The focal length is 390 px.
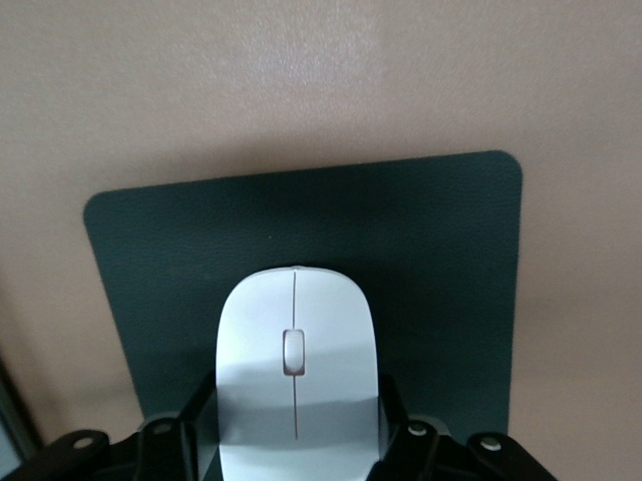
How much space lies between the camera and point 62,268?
0.494 feet

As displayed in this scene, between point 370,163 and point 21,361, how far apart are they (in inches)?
6.53

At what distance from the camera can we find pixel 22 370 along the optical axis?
164 millimetres

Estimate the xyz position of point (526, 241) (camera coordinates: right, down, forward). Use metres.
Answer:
(0.079, -0.002, 0.150)

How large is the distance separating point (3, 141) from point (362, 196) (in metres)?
0.13

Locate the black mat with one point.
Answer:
[441, 252]

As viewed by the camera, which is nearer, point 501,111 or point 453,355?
point 501,111

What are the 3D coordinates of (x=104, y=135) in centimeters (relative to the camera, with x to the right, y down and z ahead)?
(-7.7, -3.9, 13.6)

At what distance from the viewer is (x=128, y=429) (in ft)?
0.57

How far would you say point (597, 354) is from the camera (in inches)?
6.56

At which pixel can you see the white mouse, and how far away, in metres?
(296, 342), 0.136 metres

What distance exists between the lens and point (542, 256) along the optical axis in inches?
6.00

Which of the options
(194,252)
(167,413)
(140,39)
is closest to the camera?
(140,39)

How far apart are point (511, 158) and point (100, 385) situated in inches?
7.49

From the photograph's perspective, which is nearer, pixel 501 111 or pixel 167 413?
pixel 501 111

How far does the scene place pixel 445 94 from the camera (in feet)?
0.44

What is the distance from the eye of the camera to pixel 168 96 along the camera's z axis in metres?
0.13

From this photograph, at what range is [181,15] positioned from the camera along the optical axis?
0.12m

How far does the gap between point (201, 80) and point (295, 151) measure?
0.130 ft
